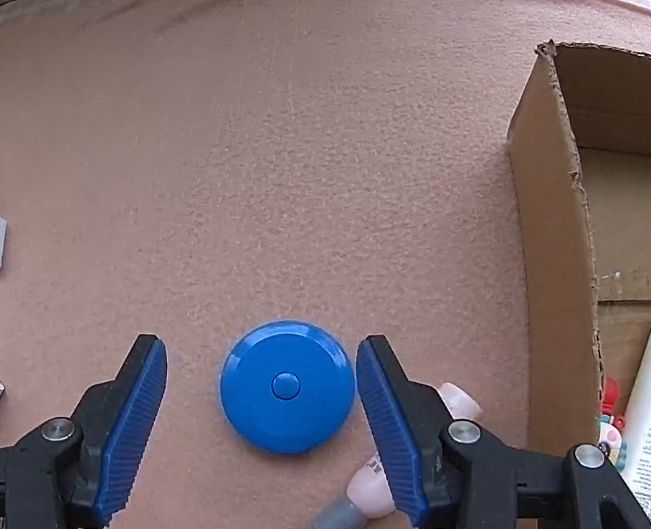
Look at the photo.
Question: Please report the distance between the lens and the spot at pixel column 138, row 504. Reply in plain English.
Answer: From the lens, the spot at pixel column 138, row 504 is about 15.3 centimetres away.

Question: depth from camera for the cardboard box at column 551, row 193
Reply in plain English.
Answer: The cardboard box at column 551, row 193 sits 14.4 centimetres from the camera.

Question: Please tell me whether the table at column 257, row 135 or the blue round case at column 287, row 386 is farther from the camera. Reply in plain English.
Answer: Looking at the table at column 257, row 135 and the blue round case at column 287, row 386, the one further back is the table.

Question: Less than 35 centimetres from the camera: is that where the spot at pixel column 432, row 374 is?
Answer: Yes.

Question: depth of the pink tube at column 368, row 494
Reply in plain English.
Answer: The pink tube at column 368, row 494 has a depth from the camera of 13.8 centimetres.

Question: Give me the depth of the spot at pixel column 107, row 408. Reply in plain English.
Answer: Along the camera's viewing axis, the spot at pixel column 107, row 408 is 8.1 centimetres out.

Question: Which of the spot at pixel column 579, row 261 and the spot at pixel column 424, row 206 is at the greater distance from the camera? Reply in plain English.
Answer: In this photo, of the spot at pixel column 579, row 261 and the spot at pixel column 424, row 206, the more distant one is the spot at pixel column 424, row 206.

